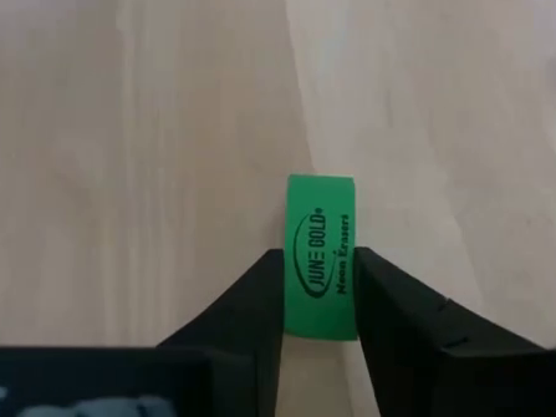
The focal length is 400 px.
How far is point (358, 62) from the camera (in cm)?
16.9
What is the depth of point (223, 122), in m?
0.153
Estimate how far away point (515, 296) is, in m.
0.126
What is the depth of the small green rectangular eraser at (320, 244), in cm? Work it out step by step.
Actual span ≈ 4.5 cm
Endpoints: (320, 176), (320, 339)
Span in the image = 339 - 176 = 163 px
Depth = focal length · actual span / span in the image = 400 · 4.5 / 163 = 11.0 cm
